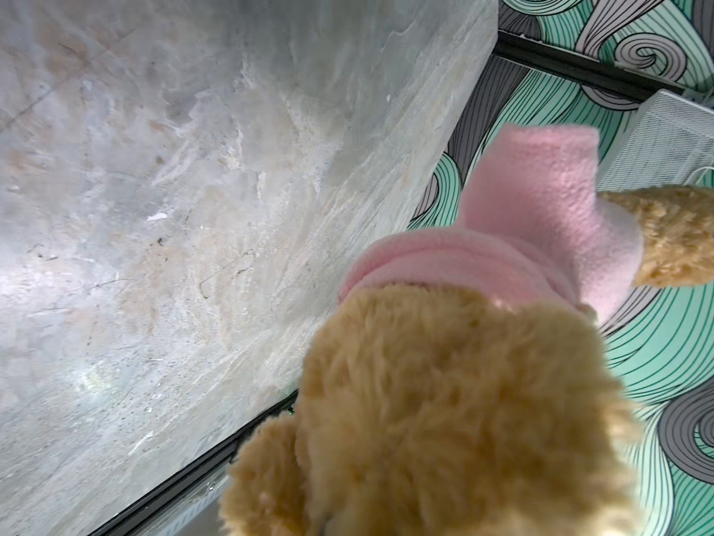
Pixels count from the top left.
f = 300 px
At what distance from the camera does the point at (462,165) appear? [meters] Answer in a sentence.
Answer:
In this image, the depth of the point at (462,165) is roughly 0.690 meters.
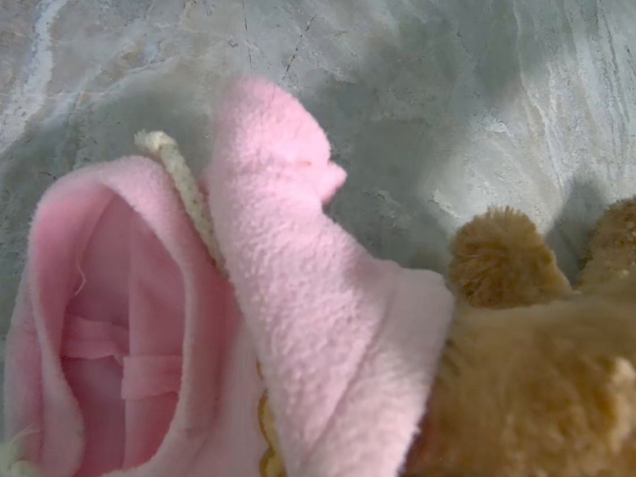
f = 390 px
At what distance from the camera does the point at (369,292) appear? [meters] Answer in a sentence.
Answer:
In this image, the depth of the point at (369,292) is roughly 0.089 meters.
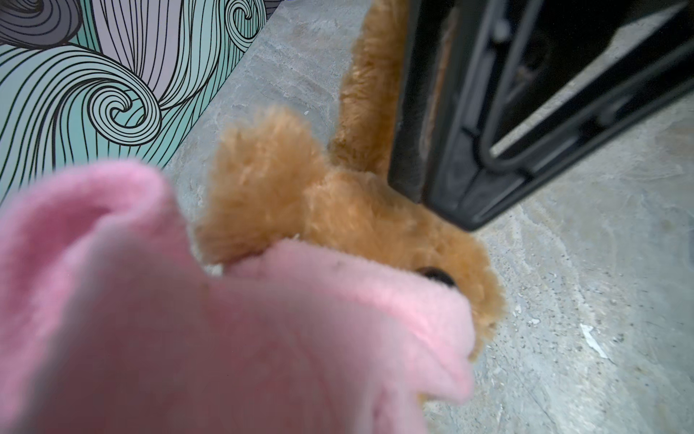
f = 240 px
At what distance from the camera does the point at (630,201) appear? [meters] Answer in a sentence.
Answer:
In this image, the depth of the point at (630,201) is roughly 0.208 meters.
